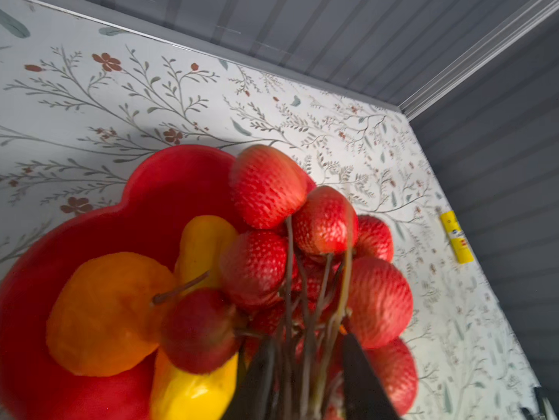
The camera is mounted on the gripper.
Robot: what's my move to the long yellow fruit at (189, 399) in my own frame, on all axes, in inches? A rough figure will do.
Left 2 in; down 2 in; forward 0 in.
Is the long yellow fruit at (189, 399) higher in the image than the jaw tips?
No.
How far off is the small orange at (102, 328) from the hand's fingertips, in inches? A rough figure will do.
4 in.
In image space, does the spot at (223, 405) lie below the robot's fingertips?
Yes.
